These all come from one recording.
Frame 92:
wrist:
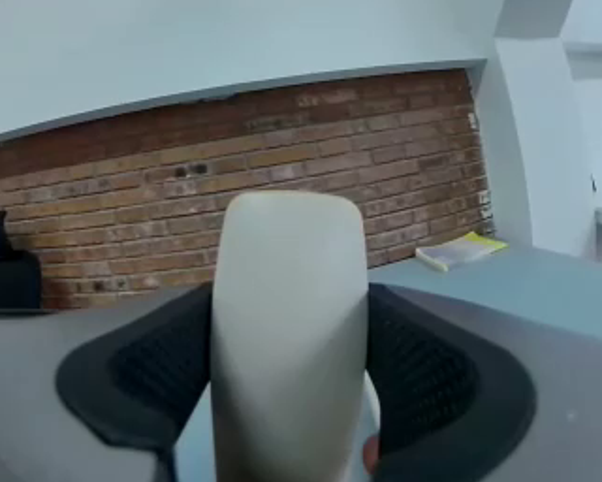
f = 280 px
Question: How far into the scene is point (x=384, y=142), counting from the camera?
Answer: Roughly 36.9 inches

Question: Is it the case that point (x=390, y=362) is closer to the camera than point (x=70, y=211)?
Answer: Yes

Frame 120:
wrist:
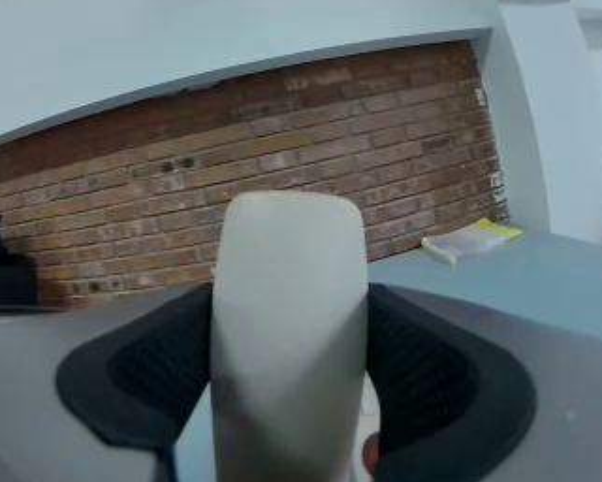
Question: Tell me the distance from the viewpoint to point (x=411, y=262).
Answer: Roughly 34.0 inches

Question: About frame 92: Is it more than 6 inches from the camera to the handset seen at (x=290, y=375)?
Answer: No

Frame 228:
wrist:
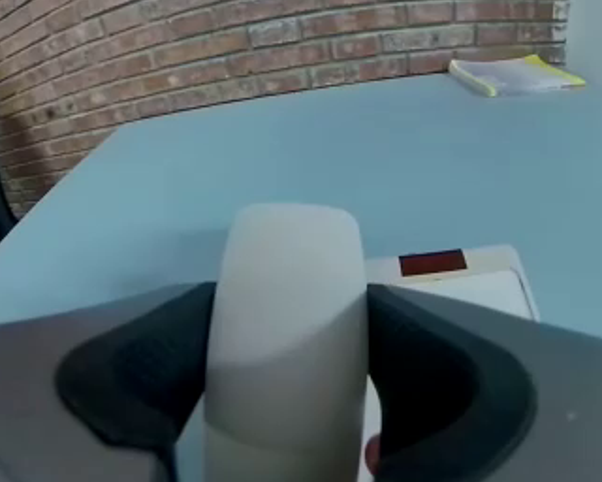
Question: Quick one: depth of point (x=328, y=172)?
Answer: Roughly 14.6 inches

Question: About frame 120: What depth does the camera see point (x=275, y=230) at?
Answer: Roughly 3.7 inches

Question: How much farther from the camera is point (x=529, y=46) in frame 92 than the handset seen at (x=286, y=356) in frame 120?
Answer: 24.8 inches

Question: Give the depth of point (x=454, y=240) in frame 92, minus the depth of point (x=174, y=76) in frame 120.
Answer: 15.8 inches

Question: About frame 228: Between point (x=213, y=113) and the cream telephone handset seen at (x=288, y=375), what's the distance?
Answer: Roughly 25.0 inches

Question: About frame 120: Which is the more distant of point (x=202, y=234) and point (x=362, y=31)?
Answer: Point (x=202, y=234)

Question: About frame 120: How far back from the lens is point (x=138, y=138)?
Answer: Roughly 31.8 inches

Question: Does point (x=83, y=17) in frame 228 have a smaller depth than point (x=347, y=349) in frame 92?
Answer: No

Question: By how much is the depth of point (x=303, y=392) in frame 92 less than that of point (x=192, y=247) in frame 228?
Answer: 8.6 inches

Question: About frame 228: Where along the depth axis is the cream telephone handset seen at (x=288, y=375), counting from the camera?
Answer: Roughly 3.5 inches

